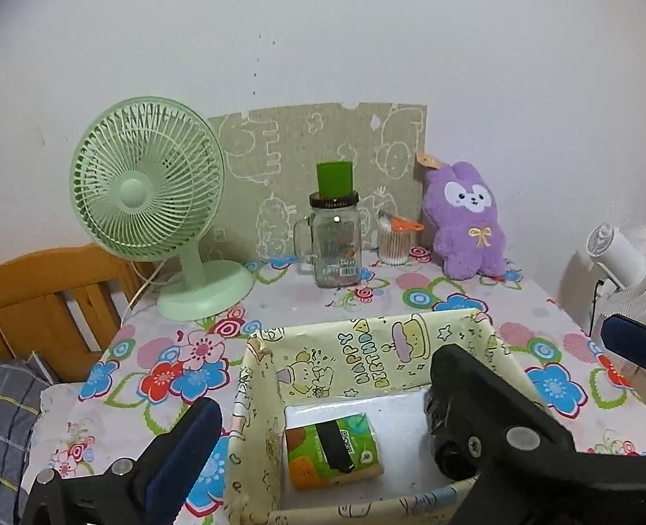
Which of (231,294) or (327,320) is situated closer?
(327,320)

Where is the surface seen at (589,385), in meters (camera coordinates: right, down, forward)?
(0.305, 0.129, 0.247)

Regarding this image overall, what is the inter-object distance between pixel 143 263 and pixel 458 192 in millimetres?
596

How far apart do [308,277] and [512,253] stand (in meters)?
0.475

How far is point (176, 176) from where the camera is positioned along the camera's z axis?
1.061ft

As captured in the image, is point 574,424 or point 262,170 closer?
point 574,424

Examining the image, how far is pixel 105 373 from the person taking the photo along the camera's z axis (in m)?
0.339

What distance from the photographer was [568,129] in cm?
50.9

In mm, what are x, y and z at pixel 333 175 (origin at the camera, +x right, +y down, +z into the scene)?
(13, -120, 429)

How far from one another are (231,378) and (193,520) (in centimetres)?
16.8

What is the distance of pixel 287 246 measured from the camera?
1.989ft

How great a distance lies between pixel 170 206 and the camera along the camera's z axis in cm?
33.7

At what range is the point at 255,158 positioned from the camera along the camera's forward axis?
0.534m

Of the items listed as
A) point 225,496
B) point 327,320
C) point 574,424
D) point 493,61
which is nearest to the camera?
point 225,496

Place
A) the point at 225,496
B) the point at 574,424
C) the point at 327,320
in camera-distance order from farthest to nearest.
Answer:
the point at 327,320 > the point at 574,424 > the point at 225,496

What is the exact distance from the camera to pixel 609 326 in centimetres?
10.6

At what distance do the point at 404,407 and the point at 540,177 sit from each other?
0.603 meters

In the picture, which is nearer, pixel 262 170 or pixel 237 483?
pixel 237 483

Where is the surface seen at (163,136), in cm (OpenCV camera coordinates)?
(-17.7, -14.4, 30.2)

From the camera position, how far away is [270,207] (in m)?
0.573

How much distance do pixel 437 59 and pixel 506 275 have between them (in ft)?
1.355

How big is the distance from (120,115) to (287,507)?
16.57 inches

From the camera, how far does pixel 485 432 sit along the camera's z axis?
5.5 centimetres
